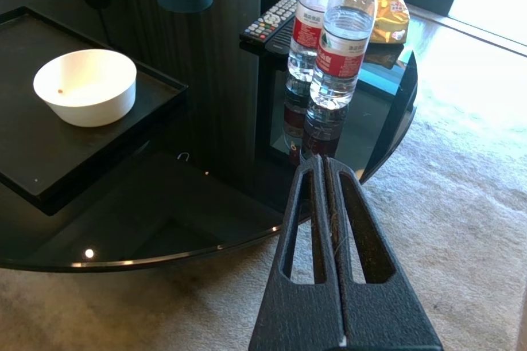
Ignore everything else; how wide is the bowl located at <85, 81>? The bowl located at <85, 81> is roughly 0.119 metres across.
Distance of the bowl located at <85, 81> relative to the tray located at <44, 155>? Straight-line distance, the tray located at <44, 155> to the bowl located at <85, 81>: 0.133 metres.
